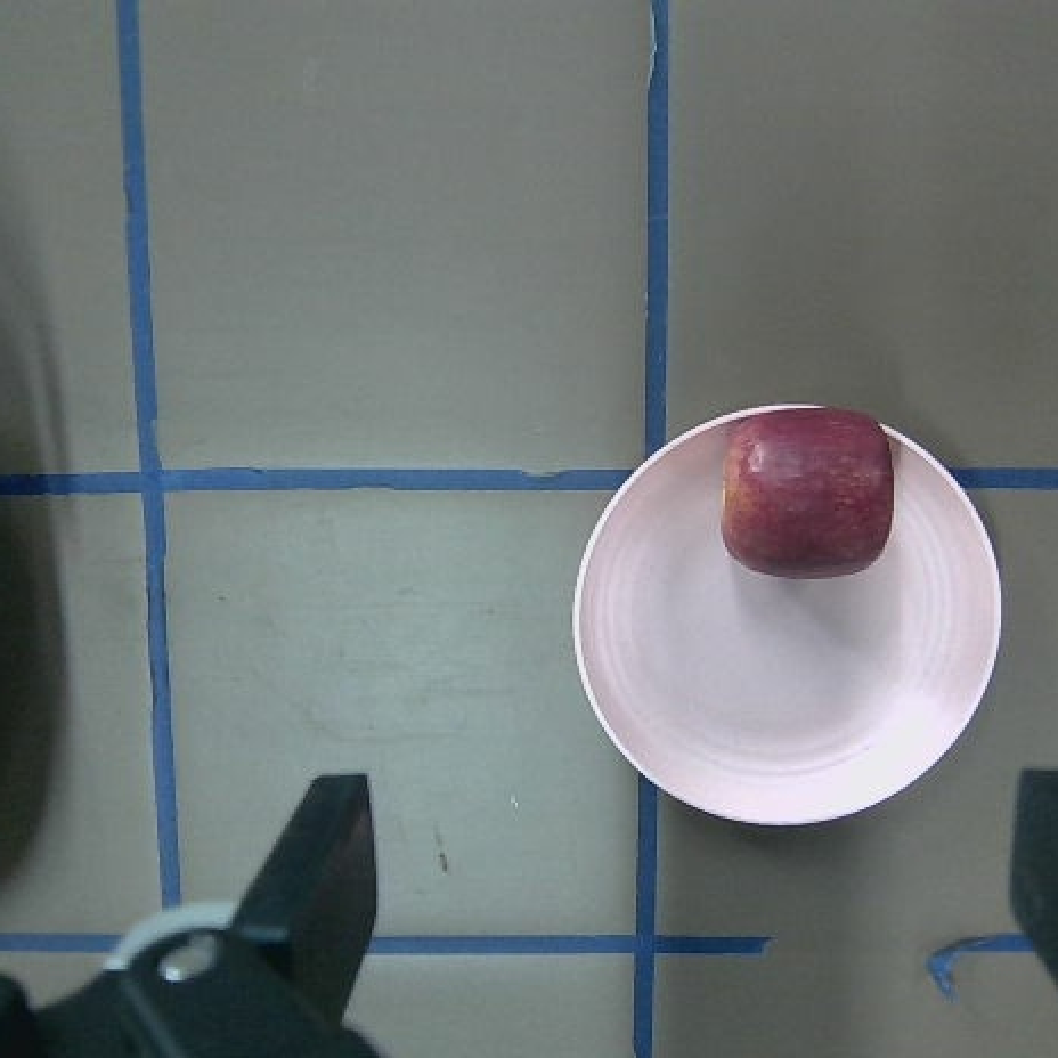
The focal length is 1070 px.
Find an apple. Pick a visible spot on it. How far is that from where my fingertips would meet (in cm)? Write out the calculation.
Where the fingertips would meet: at (690, 801), depth ≈ 15.9 cm
Apple: at (806, 468), depth ≈ 43.6 cm
Forward = object depth − fingertip depth = 43.6 − 15.9 = 27.7 cm
Right of the fingertips ≈ 6.7 cm
Down from the fingertips ≈ -6.9 cm
Straight-line distance = √(forward² + right² + down²) = √(27.7² + 6.7² + (-6.9)²) = 29.3 cm
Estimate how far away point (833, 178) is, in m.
0.491
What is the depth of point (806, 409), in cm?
45.9
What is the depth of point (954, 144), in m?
0.489
